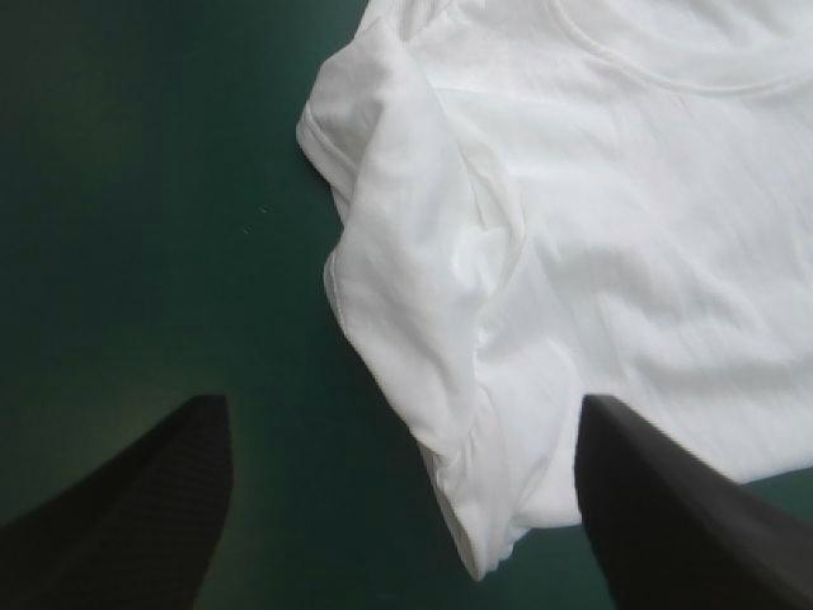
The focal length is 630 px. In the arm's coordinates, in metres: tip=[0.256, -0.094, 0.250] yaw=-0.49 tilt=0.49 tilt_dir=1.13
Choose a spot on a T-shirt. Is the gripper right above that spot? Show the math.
T-shirt: pixel (572, 181)
Where the gripper would land: (415, 394)
Gap right in the image ≈ 0.080 m
Gap up in the image ≈ 0.099 m
Image right, in the arm's axes = (cos(yaw), sin(yaw)) = (cos(-0.49), sin(-0.49)) = (0.882, -0.471)
Image up, in the arm's axes = (-sin(yaw), cos(yaw)) = (0.471, 0.882)
Move = gap right * image right + gap up * image up = 0.080 * (0.882, -0.471) + 0.099 * (0.471, 0.882) = (0.117, 0.050) m
Target = tip + move = (0.256, -0.094) + (0.117, 0.050) = (0.373, -0.044) m
Distance to move = sqrt(0.117^2 + 0.050^2) = 0.127 m
Lined up (within 0.02 m)? 0.127 >= 0.02, so no
